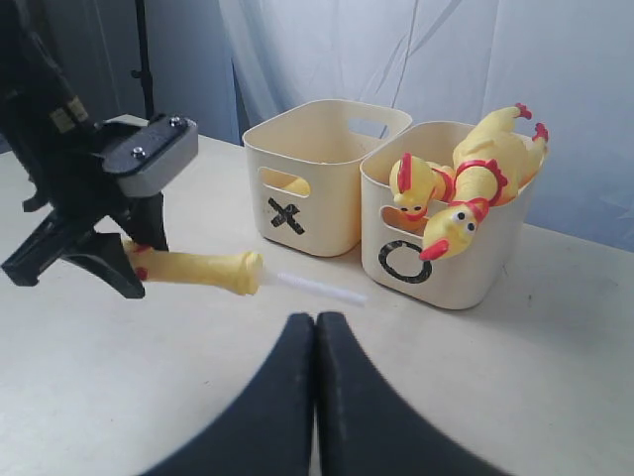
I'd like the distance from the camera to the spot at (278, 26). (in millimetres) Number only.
1059
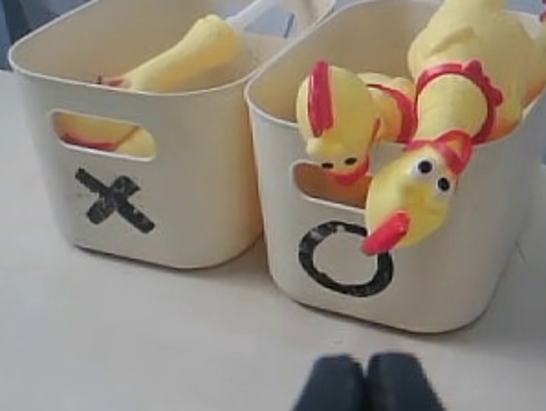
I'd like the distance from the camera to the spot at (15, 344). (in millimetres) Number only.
600
